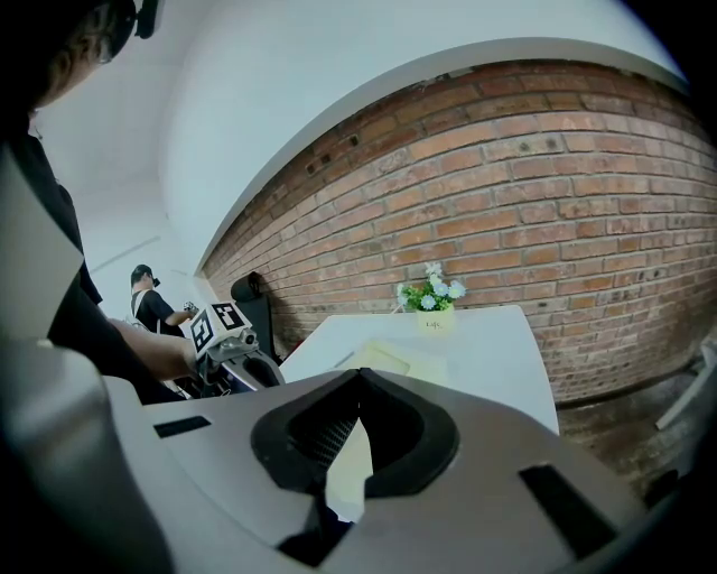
**Question:** Estimate how far from the lens the point at (x=236, y=289) is. Use millimetres.
**Answer:** 1046 mm

**Question:** Order the point at (x=275, y=309) and the point at (x=290, y=158) by distance to the camera: which is closest?
**Answer:** the point at (x=290, y=158)

**Question:** What distance is the point at (x=301, y=250) from the camera at? Use millimetres.
**Answer:** 765 mm

